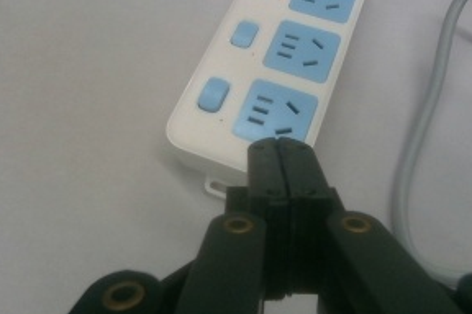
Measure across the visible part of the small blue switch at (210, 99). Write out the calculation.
Actual span ≈ 1.9 cm
Opposite edges: (205, 111), (221, 78)
Apparent span = √((221 − 205)² + (111 − 78)²) = 37 px
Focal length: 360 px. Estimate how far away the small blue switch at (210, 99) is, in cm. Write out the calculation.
Depth = focal length × actual span / apparent span = 360 × 1.9 / 37 = 18.5 cm
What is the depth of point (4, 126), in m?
0.21
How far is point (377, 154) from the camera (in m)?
0.19
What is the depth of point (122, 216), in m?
0.18
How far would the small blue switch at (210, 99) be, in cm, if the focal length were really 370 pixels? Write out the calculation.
Depth = focal length × actual span / apparent span = 370 × 1.9 / 37 = 19.0 cm
